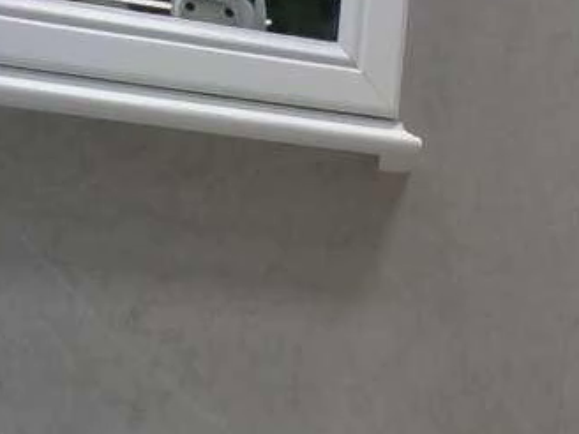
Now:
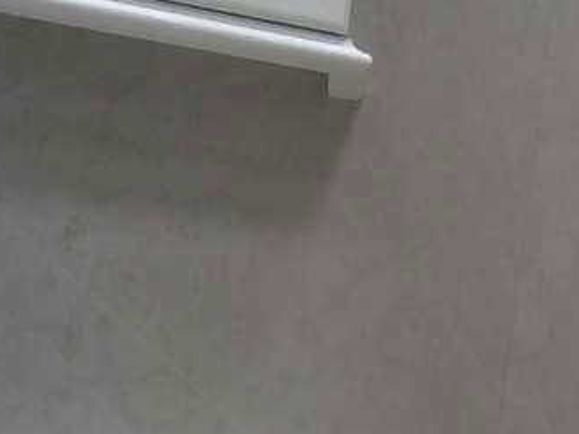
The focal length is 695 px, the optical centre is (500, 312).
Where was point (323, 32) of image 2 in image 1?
[374, 117]
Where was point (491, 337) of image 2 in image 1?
[541, 400]
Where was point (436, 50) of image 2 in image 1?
[482, 121]
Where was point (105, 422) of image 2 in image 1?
out of view
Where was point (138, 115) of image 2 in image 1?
[199, 198]
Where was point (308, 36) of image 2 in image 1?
[360, 122]
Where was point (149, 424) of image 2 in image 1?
out of view
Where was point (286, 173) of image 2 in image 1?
[339, 247]
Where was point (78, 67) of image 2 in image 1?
[144, 156]
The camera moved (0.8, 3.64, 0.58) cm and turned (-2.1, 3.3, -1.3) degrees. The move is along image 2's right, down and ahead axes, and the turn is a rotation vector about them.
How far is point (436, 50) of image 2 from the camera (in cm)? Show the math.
Match in image 1: (482, 121)
Lens distortion: small
Corrected for the turn = (482, 121) rotated by (2.1, -3.3, 1.3) degrees = (446, 92)
Shift in y = 92 − 50 = 42 px
Pixels from centre = 92 − 312 = -220 px
Depth = (focal length × move down − pixels from centre × move ahead) / shift = (695 × 3.64 − (-220) × 0.58) / 42 = (2529.8 − (-127.6)) / 42 = 2657.4 / 42 = 63.3 cm
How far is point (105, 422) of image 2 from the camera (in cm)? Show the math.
Match in image 1: out of view, so can't triangulate
Depth by eye ≈ 60.1 cm
